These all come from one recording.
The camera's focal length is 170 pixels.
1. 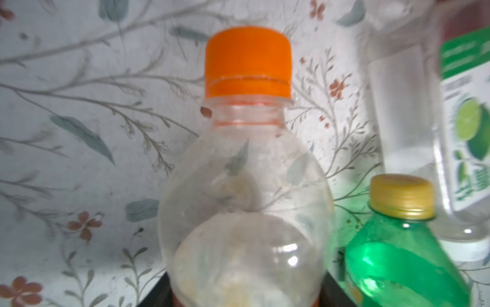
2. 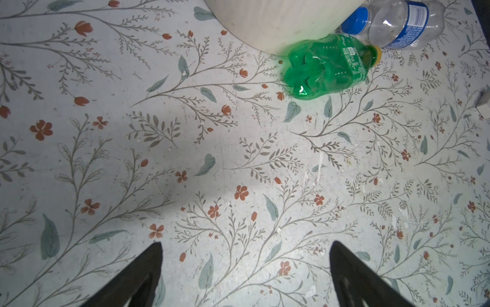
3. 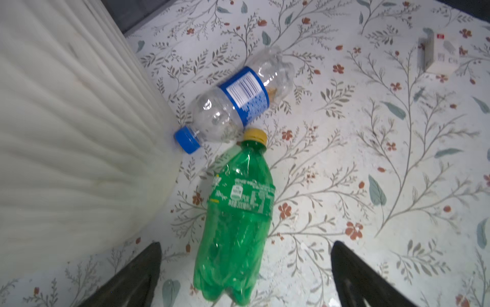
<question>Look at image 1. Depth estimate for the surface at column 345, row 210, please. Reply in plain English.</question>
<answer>Close to 14 centimetres.</answer>
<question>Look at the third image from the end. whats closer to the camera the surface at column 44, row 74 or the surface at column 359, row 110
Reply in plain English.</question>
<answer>The closer one is the surface at column 44, row 74.</answer>
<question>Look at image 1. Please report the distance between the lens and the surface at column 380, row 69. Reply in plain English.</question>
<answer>The depth is 13 centimetres.</answer>
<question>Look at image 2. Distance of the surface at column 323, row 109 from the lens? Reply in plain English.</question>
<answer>It's about 25 centimetres away.</answer>
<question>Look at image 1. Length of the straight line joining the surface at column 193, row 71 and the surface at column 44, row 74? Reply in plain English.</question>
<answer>Roughly 7 centimetres.</answer>
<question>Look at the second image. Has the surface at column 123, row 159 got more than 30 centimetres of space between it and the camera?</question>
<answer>no</answer>
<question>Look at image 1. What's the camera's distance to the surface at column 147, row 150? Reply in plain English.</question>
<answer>I'd estimate 10 centimetres.</answer>
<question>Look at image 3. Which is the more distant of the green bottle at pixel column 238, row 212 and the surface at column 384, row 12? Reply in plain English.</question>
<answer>The farther one is the surface at column 384, row 12.</answer>
